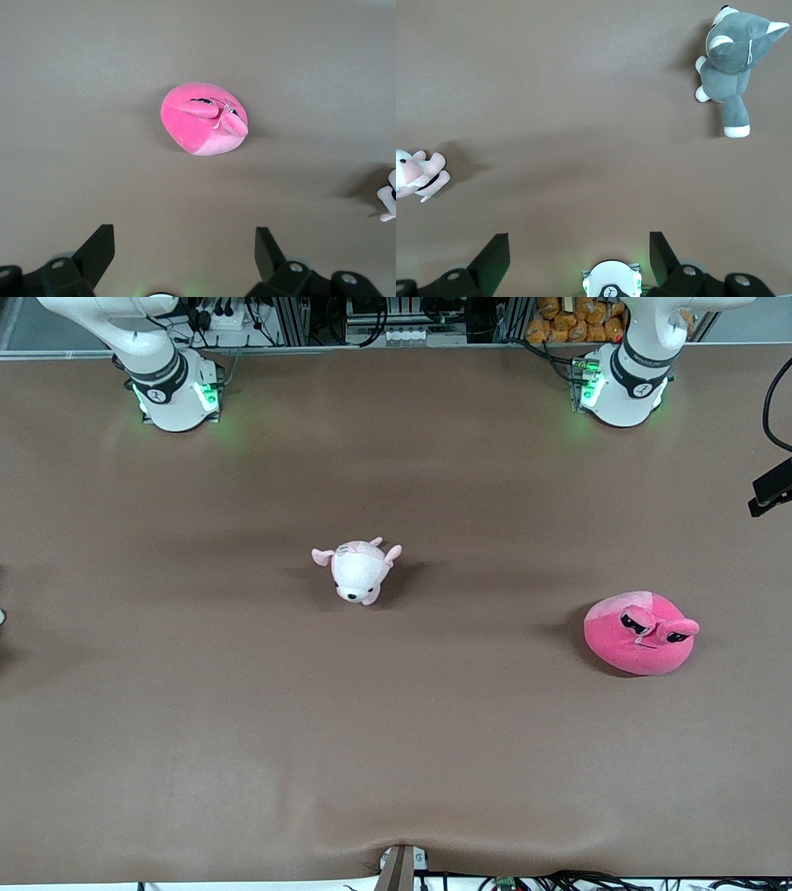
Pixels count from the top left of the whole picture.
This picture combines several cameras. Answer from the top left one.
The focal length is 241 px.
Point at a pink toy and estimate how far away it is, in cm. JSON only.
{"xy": [204, 119], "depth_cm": 43.0}
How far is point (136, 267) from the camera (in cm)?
66.1
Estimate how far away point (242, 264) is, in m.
0.659
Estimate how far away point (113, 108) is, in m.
0.569
